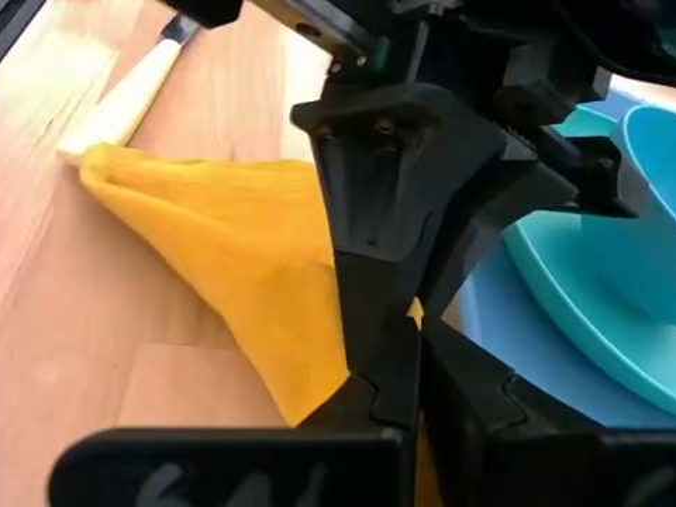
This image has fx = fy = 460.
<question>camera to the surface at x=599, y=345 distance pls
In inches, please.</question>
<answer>Somewhere near 8.2 in.</answer>
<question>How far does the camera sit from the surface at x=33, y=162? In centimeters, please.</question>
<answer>Around 20.6 cm.</answer>
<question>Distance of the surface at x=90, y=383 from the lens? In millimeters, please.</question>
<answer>164 mm or so.</answer>
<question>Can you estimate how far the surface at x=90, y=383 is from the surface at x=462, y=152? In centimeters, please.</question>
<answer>I get 14.6 cm.</answer>
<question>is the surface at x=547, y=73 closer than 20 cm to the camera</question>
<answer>yes</answer>
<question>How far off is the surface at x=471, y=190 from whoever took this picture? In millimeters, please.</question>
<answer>Close to 131 mm.</answer>
